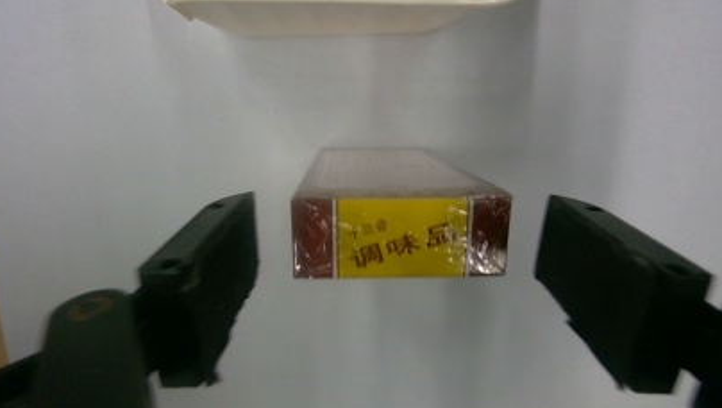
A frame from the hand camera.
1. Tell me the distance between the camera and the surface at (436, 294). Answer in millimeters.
240
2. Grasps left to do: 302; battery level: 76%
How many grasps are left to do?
There are 302 grasps left to do.
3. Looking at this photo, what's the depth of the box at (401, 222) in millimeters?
103
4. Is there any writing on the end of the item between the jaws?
Yes, there is.
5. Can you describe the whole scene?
A small box with a yellow and dark reddish-brown end lies on a pale, plain surface between two black gripper jaws. Part of a cream-coloured object shows at the top edge of the photo.
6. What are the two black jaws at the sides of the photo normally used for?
They are normally used for gripping and holding objects.
